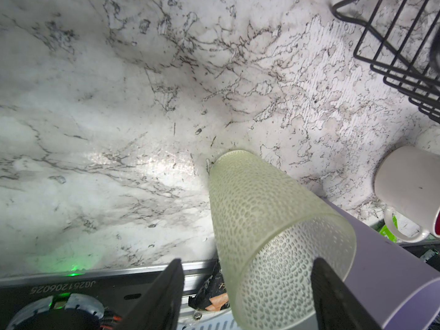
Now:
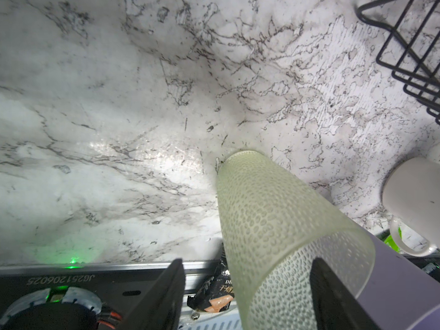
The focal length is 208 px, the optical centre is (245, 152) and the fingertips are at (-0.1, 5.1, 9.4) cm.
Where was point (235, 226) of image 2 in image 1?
[223, 221]
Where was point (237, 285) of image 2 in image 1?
[226, 275]
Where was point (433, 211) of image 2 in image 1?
[422, 196]
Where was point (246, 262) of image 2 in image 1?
[233, 252]
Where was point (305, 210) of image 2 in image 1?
[285, 200]
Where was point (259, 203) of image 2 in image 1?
[243, 197]
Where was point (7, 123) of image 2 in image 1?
[3, 139]
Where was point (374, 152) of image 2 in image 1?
[362, 144]
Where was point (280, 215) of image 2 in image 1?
[262, 206]
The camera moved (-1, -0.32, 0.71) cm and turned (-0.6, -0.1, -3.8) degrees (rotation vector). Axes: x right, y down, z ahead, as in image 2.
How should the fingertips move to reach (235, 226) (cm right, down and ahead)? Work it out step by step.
In image 1: (223, 221)
Lens distortion: small
Without the rotation = (223, 221) rotated by (0.6, 0.1, 3.8) degrees = (219, 217)
Parallax in x = 219 - 235 = -16 px
Pixels from centre = 219 - 245 = -26 px
Depth = (focal length · move right - pixels from centre · move ahead) / parallax = (208 · (-1) - (-26) · 0.71) / (-16) = (-208 - (-18.46)) / (-16) = -189.54 / (-16) = 11.8 cm
Right of the camera ≈ -0.6 cm
Down from the camera ≈ 3.9 cm
Offset = (right, down, depth) - fingertips = (-0.6, 3.9, 11.8) - (-0.1, 5.1, 9.4) = (-0.5, -1.2, 2.4) cm
Between the fingers? no
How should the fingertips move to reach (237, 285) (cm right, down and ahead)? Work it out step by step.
In image 1: (226, 275)
Lens distortion: small
Without the rotation = (226, 275) rotated by (0.6, 0.1, 3.8) degrees = (218, 271)
Parallax in x = 218 - 237 = -19 px
Pixels from centre = 218 - 245 = -27 px
Depth = (focal length · move right - pixels from centre · move ahead) / parallax = (208 · (-1) - (-27) · 0.71) / (-19) = (-208 - (-19.17)) / (-19) = -188.83 / (-19) = 9.9 cm
Right of the camera ≈ -0.4 cm
Down from the camera ≈ 5.9 cm
Offset = (right, down, depth) - fingertips = (-0.4, 5.9, 9.9) - (-0.1, 5.1, 9.4) = (-0.3, 0.8, 0.5) cm
Between the fingers? yes
